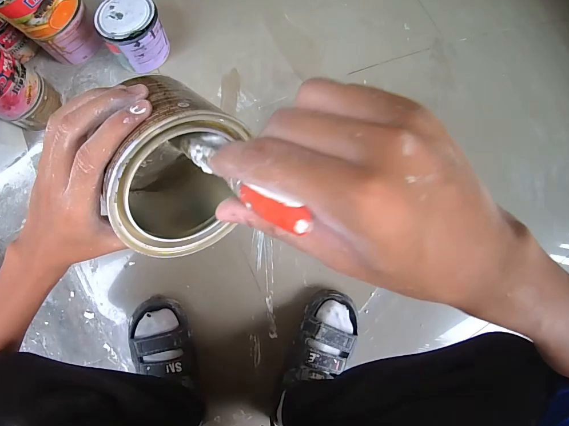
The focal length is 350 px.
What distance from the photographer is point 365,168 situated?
4.41 inches

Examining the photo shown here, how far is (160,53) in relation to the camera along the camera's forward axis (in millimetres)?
537

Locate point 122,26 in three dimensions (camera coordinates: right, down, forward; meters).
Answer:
(-0.221, -0.288, 0.432)

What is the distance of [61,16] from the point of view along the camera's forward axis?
39.7 centimetres

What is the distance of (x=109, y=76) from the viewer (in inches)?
22.22

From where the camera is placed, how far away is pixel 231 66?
0.604 meters

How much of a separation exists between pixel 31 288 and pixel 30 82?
39.0 centimetres

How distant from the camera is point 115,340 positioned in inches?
22.24

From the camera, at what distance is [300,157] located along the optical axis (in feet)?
0.391

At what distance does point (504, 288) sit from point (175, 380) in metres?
0.500

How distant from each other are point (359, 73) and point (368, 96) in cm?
56.2

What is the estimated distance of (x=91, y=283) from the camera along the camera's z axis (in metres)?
0.553

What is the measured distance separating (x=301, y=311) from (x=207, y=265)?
0.188 metres

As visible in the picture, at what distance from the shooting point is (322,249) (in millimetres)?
144

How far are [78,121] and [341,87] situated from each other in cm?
13.4

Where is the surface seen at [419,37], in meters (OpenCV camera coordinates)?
(0.312, -0.375, 0.655)

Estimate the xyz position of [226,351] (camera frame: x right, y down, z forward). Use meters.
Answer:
(-0.098, 0.252, 0.600)
